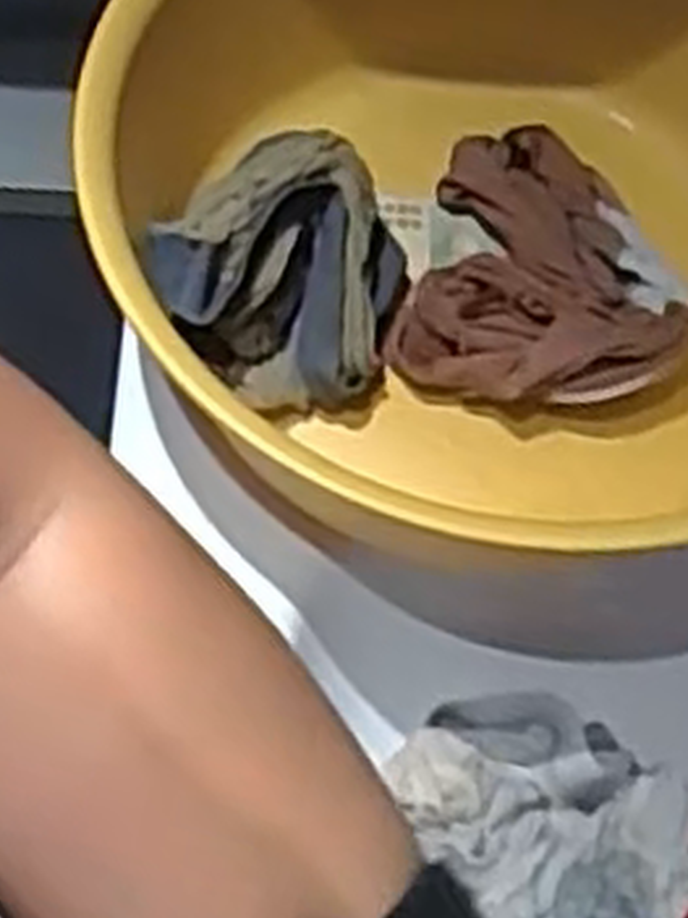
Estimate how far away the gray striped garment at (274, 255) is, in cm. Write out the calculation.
Edges: (205, 180), (365, 403)
True size ≈ 11.2 cm
Apparent size = √((365 − 205)² + (403 − 180)²) = 274 px
Focal length ≈ 1610 px
Depth = focal length × true size / apparent size = 1610 × 11.2 / 274 = 65.8 cm
